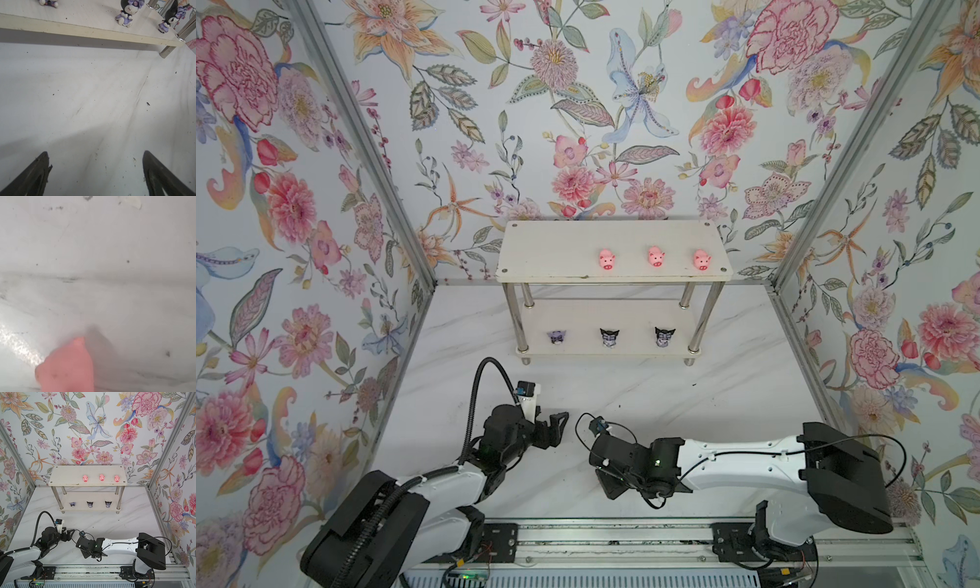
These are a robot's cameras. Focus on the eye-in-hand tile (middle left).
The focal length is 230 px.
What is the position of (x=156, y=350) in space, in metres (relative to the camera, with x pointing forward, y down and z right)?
(0.131, 0.027, 0.029)

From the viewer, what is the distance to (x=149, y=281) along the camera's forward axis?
128 millimetres

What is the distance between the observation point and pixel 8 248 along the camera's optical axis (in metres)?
0.13

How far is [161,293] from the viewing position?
129 mm

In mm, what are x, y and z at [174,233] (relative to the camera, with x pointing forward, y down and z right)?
(127, -30, 39)

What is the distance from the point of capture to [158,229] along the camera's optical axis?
0.416 ft

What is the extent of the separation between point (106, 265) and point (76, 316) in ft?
0.10

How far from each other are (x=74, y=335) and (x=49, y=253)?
0.04 meters

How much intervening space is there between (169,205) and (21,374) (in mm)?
118

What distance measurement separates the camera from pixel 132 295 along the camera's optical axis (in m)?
0.13

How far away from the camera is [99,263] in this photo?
0.13 metres

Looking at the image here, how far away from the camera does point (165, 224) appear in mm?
127

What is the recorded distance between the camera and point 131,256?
12.7 centimetres

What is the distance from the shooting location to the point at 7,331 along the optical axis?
129mm

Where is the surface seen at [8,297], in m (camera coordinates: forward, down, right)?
(0.127, 0.001, -0.051)

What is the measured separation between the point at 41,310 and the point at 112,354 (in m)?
0.04

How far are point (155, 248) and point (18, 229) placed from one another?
76 mm

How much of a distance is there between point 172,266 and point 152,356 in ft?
0.15
